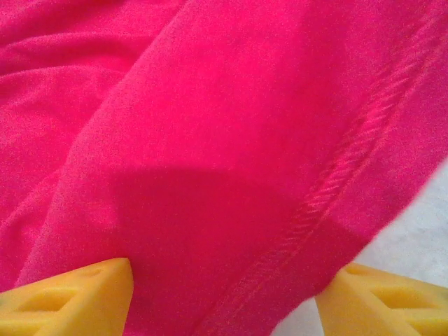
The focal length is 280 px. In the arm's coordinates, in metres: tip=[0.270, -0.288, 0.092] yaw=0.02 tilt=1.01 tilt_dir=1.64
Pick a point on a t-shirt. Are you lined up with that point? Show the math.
T-shirt: at (231, 175)
Going straight down, the gripper lands at: (222, 272)
Error right in the image ~ 0.005 m
Error up in the image ~ 0.024 m
Image right, in the arm's axes = (cos(yaw), sin(yaw)) = (cos(0.02), sin(0.02)) = (1.000, 0.020)
Image up, in the arm's axes = (-sin(yaw), cos(yaw)) = (-0.020, 1.000)
Move = error right * image right + error up * image up = 0.005 * (1.000, 0.020) + 0.024 * (-0.020, 1.000) = (0.005, 0.024) m
Target = tip + move = (0.270, -0.288) + (0.005, 0.024) = (0.275, -0.264) m
Length of the move = sqrt(0.005**2 + 0.024**2) = 0.025 m
Lined up (within 0.02 m)? 0.025 >= 0.02, so no
